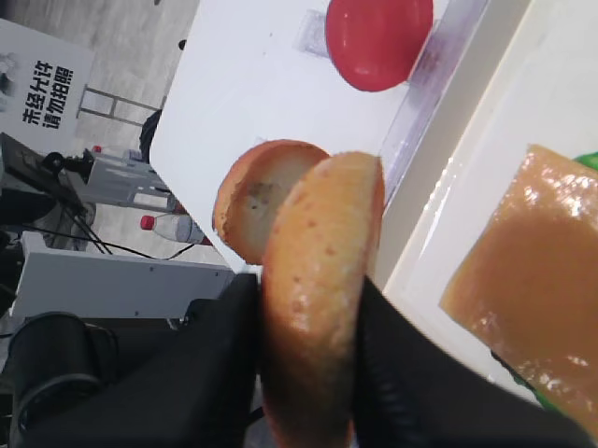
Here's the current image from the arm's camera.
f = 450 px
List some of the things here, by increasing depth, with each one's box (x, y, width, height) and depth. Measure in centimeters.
1. brown meat slice: [441, 146, 157, 293], 18.7 cm
2. white tray: [385, 0, 213, 399], 25.1 cm
3. red tomato slice: [326, 0, 108, 91], 28.5 cm
4. white tray: [150, 0, 339, 272], 49.7 cm
5. plastic bottle: [140, 214, 71, 31], 106.1 cm
6. plastic bottle: [93, 145, 50, 16], 128.5 cm
7. white sign: [0, 20, 93, 134], 227.5 cm

